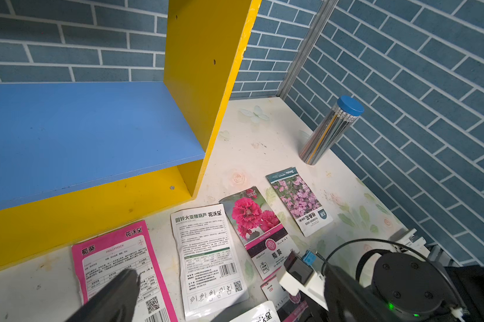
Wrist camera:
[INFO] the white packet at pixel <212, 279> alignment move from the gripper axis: Left 3.1 cm and down 24.3 cm
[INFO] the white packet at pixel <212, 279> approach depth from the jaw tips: 15.5 cm
